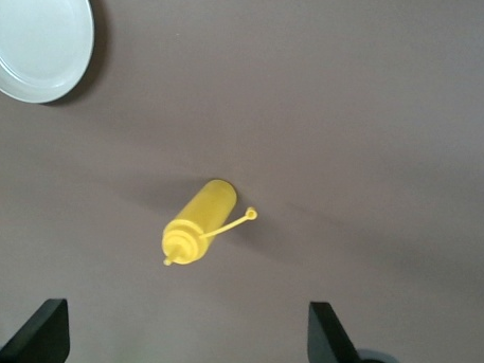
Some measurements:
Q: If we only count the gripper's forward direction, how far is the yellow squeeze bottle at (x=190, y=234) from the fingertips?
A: Approximately 23.8 centimeters.
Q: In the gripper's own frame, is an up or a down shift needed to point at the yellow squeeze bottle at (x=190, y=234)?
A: Down.
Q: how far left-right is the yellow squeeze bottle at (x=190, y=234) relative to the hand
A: Left 1.6 centimeters.
